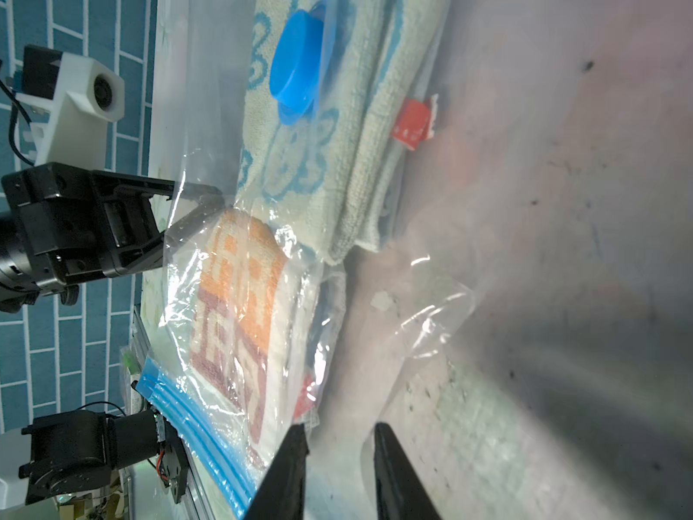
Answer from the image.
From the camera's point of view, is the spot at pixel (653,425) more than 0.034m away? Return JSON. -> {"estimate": true}
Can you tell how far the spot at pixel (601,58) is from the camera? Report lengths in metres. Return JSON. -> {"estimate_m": 0.091}
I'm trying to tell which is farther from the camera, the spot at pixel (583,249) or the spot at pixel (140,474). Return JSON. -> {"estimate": "spot at pixel (140,474)"}
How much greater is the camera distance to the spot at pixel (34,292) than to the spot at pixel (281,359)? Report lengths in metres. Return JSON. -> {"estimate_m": 0.062}
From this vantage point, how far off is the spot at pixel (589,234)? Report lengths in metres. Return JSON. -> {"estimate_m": 0.091}
